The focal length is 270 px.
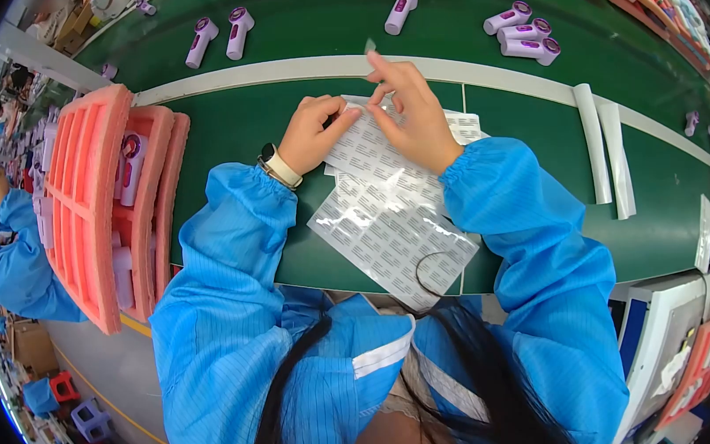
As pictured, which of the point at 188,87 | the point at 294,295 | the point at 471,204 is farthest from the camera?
the point at 294,295

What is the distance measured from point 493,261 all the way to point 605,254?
0.155 meters

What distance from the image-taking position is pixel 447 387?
17.8 centimetres

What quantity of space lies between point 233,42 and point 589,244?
0.594m

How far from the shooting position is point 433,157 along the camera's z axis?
269 mm

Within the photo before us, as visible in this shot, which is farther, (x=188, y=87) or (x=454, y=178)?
(x=188, y=87)

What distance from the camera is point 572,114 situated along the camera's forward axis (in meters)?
0.307

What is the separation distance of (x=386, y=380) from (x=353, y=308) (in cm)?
19.7

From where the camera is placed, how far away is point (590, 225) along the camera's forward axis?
300mm

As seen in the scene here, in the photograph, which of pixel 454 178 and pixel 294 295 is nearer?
pixel 454 178

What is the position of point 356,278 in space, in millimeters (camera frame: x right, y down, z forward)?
(2, 72, 344)

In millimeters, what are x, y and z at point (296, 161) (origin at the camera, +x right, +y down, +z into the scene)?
(-67, -69, 303)

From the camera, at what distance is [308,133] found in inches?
11.25

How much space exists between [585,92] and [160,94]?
753 mm

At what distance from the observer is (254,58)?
0.385 meters

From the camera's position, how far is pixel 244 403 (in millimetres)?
161

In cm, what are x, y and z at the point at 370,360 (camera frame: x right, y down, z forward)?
(1.0, 10.2, 18.2)

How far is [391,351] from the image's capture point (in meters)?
0.194

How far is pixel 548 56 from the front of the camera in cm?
28.8

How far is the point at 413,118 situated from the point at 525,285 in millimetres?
219

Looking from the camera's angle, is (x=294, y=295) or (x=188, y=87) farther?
(x=294, y=295)

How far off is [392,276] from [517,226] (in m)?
0.166

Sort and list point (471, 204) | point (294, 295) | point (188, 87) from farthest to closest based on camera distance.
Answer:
point (294, 295), point (188, 87), point (471, 204)
